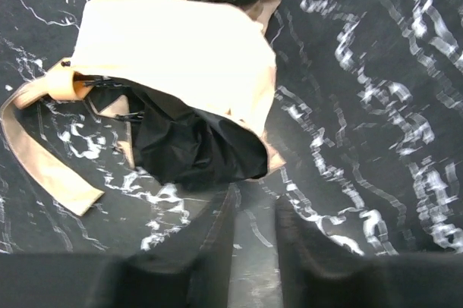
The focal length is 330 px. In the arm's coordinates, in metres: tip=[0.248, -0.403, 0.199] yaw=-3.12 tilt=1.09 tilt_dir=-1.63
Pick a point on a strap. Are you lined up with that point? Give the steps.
Strap: pixel (40, 163)
Spot straight below the gripper: (228, 215)
Error right in the picture ≈ -0.175 m
Error up in the picture ≈ 0.045 m
Picture right, in the arm's axes = (cos(yaw), sin(yaw)) = (cos(-3.12), sin(-3.12)) = (-1.000, -0.022)
Picture up, in the arm's axes = (-sin(yaw), cos(yaw)) = (0.022, -1.000)
Move = error right · picture right + error up · picture up = -0.175 · (-1.000, -0.022) + 0.045 · (0.022, -1.000) = (0.176, -0.041) m
Target = tip + move = (0.248, -0.403) + (0.176, -0.041) = (0.424, -0.444) m
Distance to move = √(0.176² + (-0.041)²) = 0.181 m
Lined up (within 0.02 m)? 0.181 ≥ 0.02, so no
